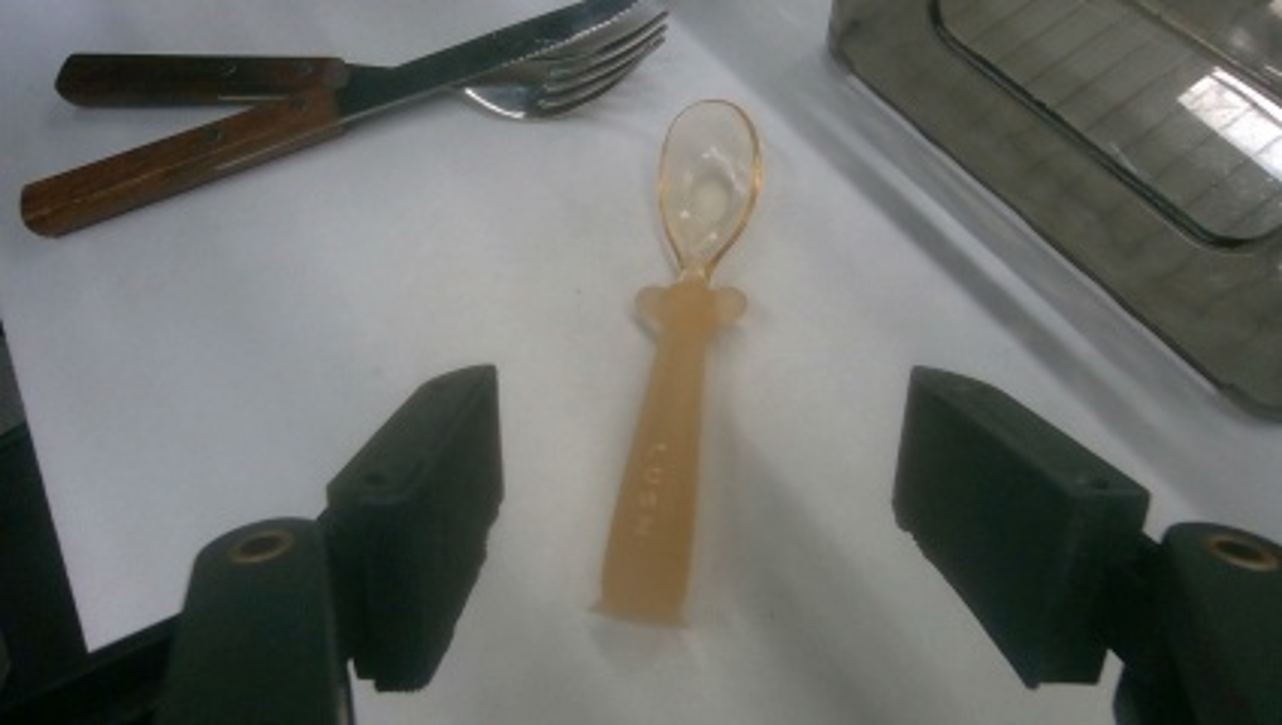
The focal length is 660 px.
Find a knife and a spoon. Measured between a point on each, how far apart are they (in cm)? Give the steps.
Knife: pixel (188, 158), depth ≈ 19.5 cm
Spoon: pixel (709, 161), depth ≈ 18.5 cm
Offset across the image ≈ 15.5 cm
Depth offset = 19.5 - 18.5 = 1.0 cm
Distance = √(offset across the image² + depth offset²) = √(15.5² + 1.0²) = 15.5 cm
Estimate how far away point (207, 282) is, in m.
0.189
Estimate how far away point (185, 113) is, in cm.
21.3
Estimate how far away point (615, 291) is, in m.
0.173
